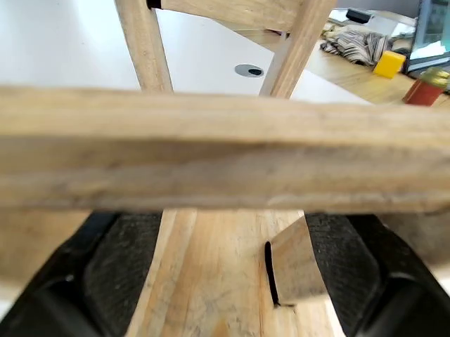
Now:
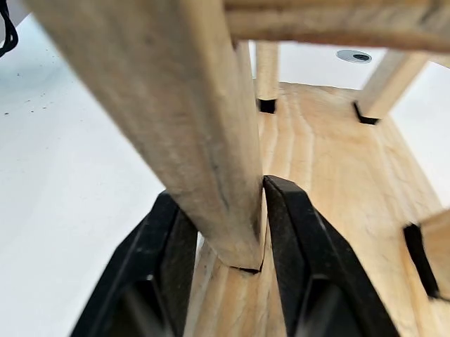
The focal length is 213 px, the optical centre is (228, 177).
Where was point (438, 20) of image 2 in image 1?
moved
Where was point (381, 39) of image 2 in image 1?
moved
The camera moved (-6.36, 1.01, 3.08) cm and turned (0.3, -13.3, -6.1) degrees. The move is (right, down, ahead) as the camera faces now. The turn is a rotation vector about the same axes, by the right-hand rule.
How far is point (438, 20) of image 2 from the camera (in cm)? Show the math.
Same point in image 1: it moved, so can't triangulate
Depth by eye ≈ 3.7 cm
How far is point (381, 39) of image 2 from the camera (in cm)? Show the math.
Same point in image 1: it moved, so can't triangulate
Depth by eye ≈ 4.2 cm
